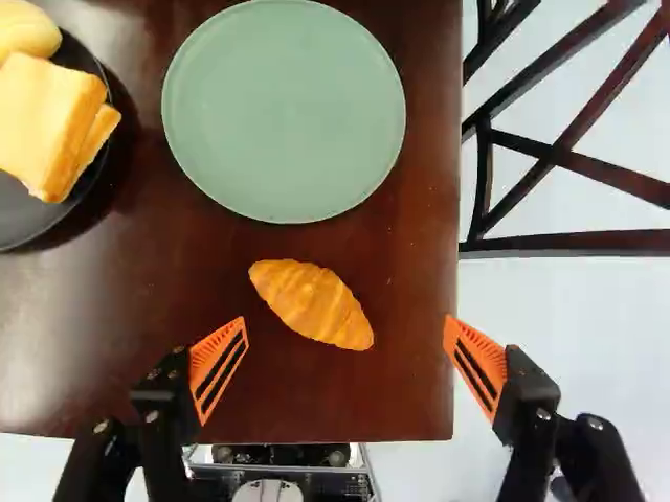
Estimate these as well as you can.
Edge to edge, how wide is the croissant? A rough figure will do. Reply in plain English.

Best guess: 0.06 m.

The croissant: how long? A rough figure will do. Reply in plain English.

0.12 m end to end.

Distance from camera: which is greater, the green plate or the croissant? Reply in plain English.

The green plate, by depth.

